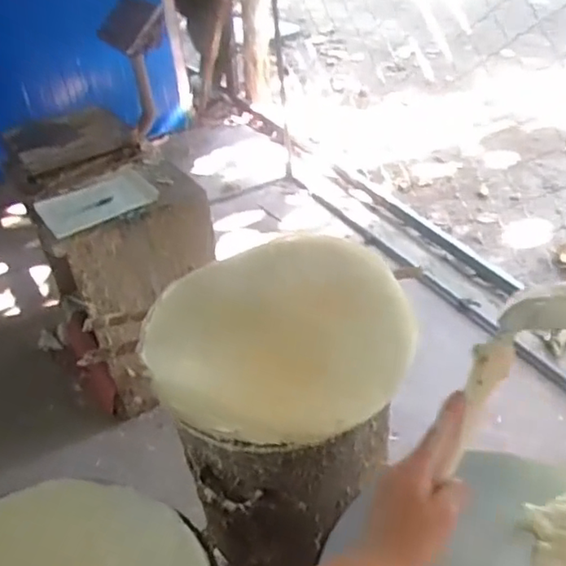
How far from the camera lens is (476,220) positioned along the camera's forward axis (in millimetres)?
2710

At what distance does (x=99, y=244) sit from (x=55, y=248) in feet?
0.38

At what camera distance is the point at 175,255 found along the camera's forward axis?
1672 mm

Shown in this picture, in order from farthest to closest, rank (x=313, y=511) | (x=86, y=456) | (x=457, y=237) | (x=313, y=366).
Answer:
1. (x=457, y=237)
2. (x=86, y=456)
3. (x=313, y=511)
4. (x=313, y=366)

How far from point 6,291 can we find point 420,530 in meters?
2.46

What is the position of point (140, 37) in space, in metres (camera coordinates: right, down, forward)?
(-0.393, -0.676, 1.634)

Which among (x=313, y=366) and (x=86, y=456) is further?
(x=86, y=456)

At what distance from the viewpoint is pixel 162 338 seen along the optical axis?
890 millimetres

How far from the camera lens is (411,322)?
84.7cm

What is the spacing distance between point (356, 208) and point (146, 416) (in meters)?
1.44

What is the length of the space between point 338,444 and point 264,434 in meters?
0.15

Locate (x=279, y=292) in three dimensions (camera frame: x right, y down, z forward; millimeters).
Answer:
(-5, 14, 887)

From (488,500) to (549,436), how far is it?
3.987ft

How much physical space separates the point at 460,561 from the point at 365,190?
2388 millimetres

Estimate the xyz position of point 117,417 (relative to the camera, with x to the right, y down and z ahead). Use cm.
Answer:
(-51.9, 42.2, 188.7)

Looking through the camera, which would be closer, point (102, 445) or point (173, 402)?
point (173, 402)

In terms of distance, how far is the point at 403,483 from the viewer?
0.45 metres

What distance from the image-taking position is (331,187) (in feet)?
9.64

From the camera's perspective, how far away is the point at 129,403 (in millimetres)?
1855

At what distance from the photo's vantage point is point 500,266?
2427mm

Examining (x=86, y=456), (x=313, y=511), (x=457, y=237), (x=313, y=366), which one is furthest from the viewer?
(x=457, y=237)

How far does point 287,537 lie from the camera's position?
0.98m

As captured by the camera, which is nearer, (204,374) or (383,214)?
(204,374)
